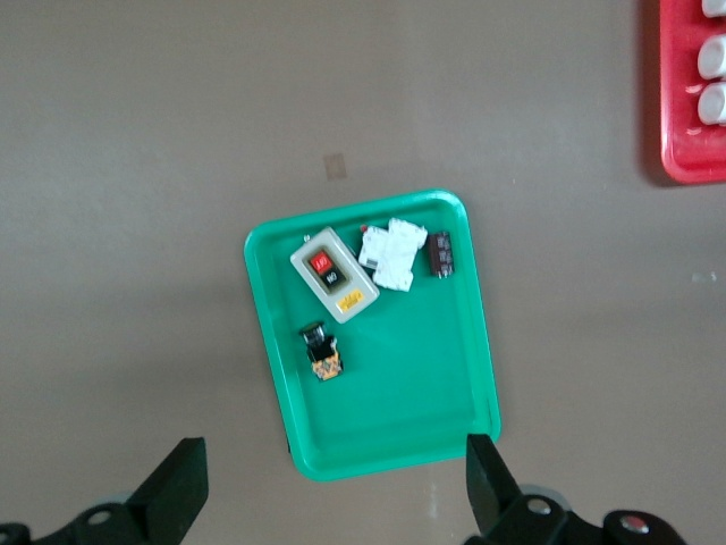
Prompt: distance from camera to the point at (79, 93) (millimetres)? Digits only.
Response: 513

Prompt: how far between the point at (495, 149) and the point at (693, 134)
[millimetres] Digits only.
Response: 235

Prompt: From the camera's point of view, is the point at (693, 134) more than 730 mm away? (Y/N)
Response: N.

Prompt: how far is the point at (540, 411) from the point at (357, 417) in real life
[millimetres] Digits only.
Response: 237

